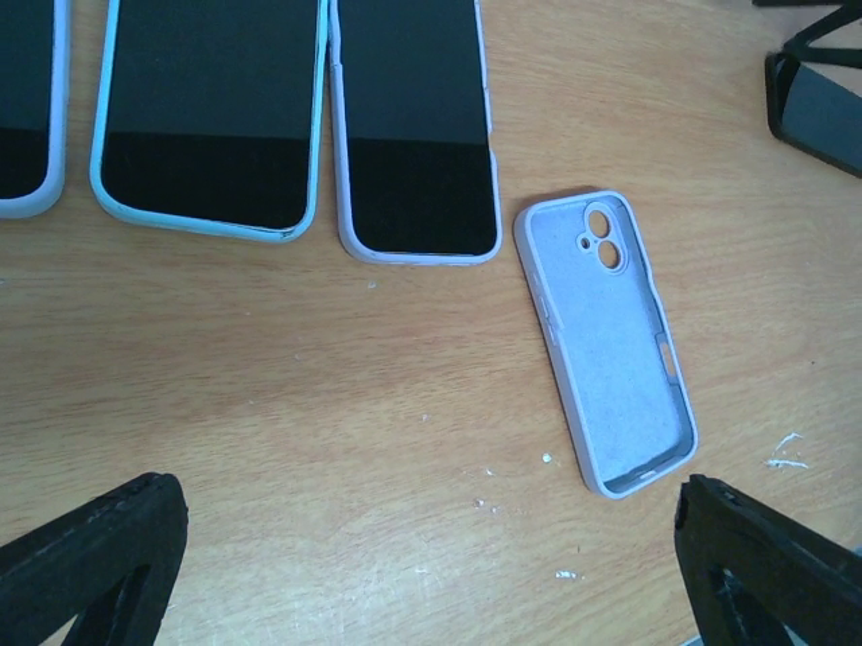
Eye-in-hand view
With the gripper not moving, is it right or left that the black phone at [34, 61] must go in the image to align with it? Right
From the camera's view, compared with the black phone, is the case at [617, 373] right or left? Right
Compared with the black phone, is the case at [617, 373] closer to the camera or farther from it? Farther
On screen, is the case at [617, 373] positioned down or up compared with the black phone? Down
